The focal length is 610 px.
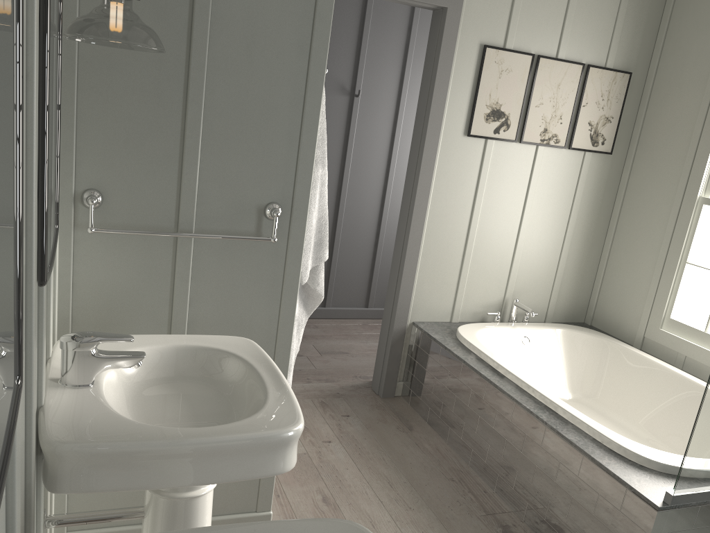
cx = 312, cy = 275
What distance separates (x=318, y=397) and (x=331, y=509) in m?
1.00

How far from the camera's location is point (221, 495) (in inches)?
86.9

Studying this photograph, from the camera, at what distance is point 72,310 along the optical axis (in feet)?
6.06

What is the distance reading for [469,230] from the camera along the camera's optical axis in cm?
343

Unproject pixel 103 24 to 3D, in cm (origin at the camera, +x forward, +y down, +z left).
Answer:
(134, -55, 46)

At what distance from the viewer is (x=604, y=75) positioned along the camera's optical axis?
3415mm

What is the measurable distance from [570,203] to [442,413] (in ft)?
4.86

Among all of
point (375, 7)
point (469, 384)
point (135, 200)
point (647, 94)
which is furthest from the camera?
point (375, 7)

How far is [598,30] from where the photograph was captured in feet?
11.0

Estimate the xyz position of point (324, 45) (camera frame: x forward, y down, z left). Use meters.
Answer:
(1.86, -0.70, -0.04)

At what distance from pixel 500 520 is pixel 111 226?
1958 millimetres

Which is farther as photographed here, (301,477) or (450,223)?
(450,223)

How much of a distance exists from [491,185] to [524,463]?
1532mm

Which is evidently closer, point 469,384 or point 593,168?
point 469,384

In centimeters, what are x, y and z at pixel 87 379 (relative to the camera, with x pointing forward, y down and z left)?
(136, 23, 50)

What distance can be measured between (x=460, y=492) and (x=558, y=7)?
2505 mm

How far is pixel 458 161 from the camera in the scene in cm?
329

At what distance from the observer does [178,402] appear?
1507mm

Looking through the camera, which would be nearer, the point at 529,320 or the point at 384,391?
the point at 384,391

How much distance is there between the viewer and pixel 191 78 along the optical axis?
69.1 inches

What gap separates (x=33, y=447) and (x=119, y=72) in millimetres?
1089

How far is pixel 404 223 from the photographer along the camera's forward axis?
131 inches

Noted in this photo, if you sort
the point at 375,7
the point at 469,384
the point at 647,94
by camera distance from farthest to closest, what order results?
1. the point at 375,7
2. the point at 647,94
3. the point at 469,384
